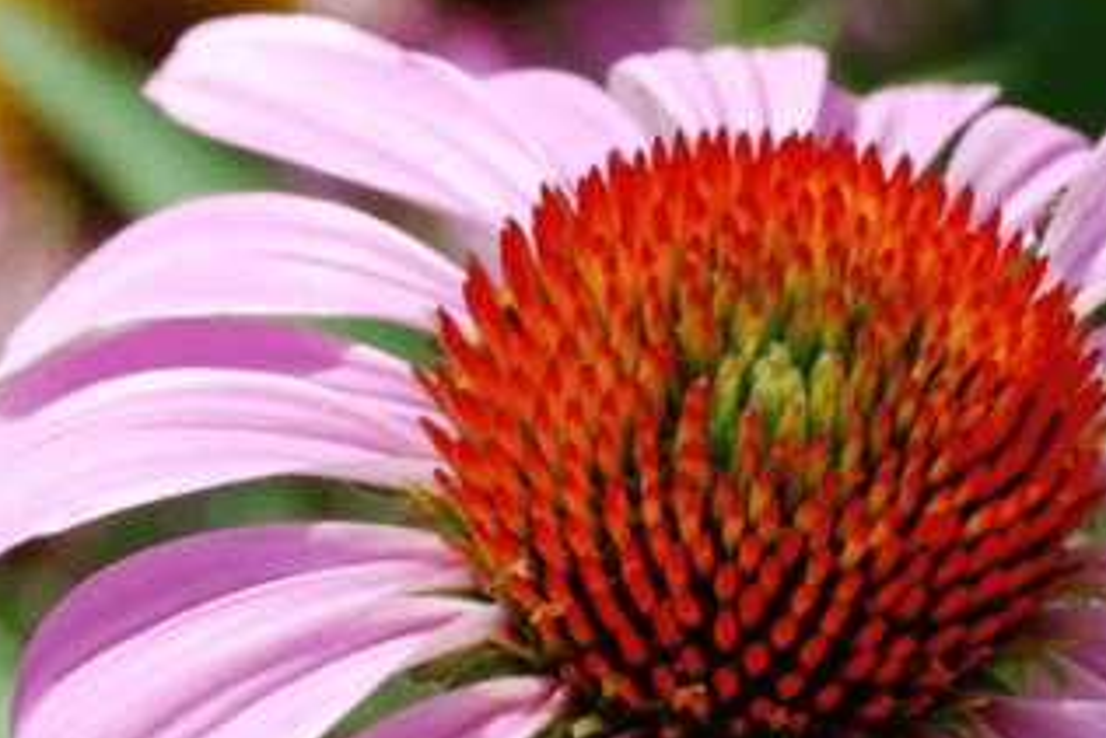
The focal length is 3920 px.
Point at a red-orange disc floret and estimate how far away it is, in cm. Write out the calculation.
Pixel: (768, 445)
Edges: (425, 382), (1090, 501)
Span in pixels = sqrt((1090 - 425)^2 + (501 - 382)^2) = 676 px
True span: about 3.4 cm
Depth = focal length * true span / span in pixels = 3920 * 3.4 / 676 = 19.7 cm
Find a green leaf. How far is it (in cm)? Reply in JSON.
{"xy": [85, 99], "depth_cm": 27.9}
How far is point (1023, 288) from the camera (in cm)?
20.3
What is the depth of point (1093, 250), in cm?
20.8
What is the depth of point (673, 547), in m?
0.20
